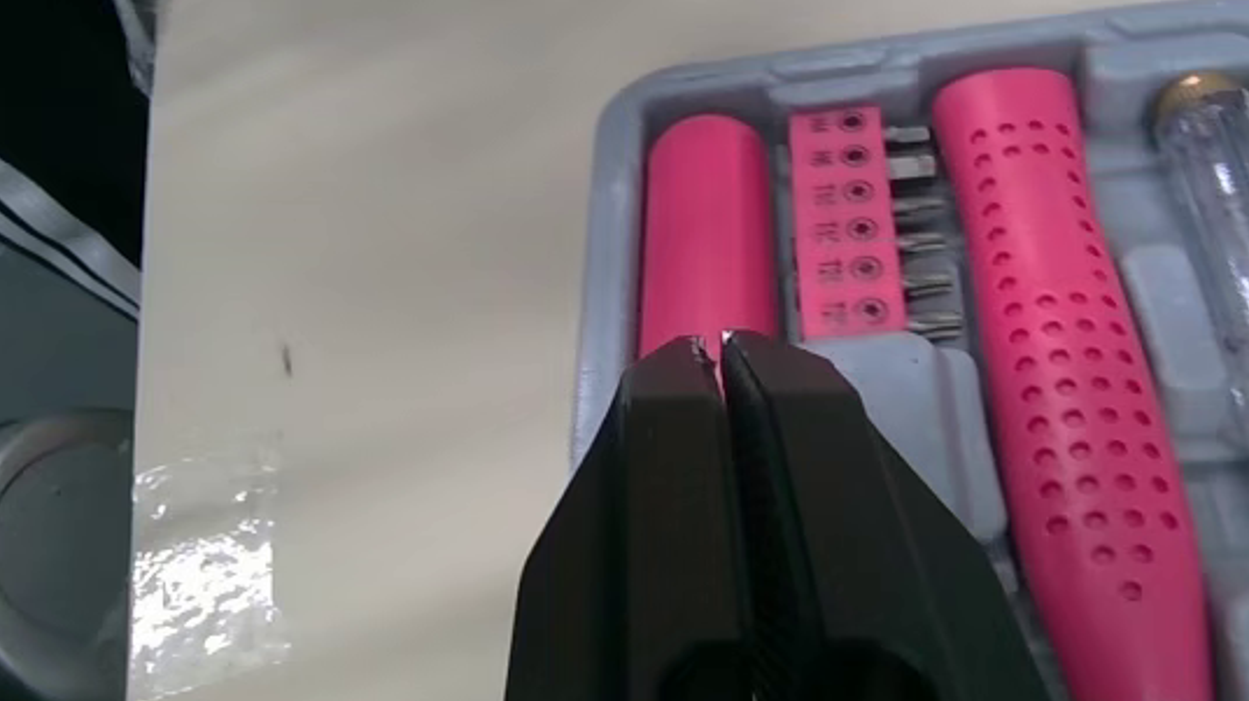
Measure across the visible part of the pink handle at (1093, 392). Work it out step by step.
Real size ≈ 2.2 cm
Edge pixels: (995, 414), (1152, 379)
Size in pixels = √((1152 - 995)² + (414 - 379)²) = 161 px
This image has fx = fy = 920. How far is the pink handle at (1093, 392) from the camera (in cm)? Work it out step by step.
Distance from the camera = focal length × real size / size in pixels = 920 × 2.2 / 161 = 12.6 cm
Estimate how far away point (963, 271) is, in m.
0.153
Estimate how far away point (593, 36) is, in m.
0.214
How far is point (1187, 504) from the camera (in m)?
0.121
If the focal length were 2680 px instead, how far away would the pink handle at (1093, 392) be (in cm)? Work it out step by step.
Distance from the camera = focal length × real size / size in pixels = 2680 × 2.2 / 161 = 36.6 cm
